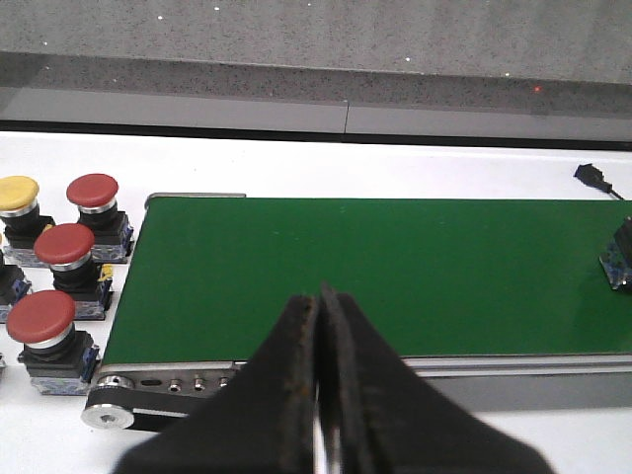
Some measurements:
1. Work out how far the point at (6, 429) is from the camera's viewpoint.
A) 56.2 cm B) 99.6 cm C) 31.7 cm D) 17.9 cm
C
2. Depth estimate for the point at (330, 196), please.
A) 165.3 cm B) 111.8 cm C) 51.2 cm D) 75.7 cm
C
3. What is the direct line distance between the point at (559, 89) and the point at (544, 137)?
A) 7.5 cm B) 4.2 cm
A
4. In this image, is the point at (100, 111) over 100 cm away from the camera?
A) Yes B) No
B
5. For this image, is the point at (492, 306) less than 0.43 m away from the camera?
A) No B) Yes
B
